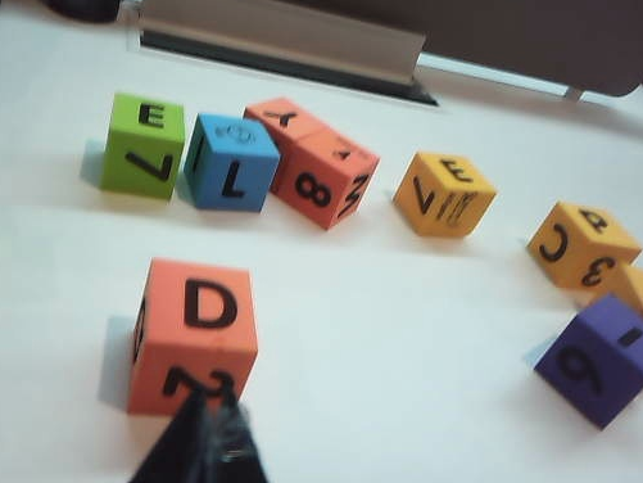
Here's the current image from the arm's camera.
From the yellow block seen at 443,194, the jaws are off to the left as seen in the photo.
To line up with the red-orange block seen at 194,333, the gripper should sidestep left.
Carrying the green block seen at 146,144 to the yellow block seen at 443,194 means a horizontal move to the right in the frame.
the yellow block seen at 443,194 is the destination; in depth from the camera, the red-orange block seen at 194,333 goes farther
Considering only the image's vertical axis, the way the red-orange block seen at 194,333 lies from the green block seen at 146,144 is down.
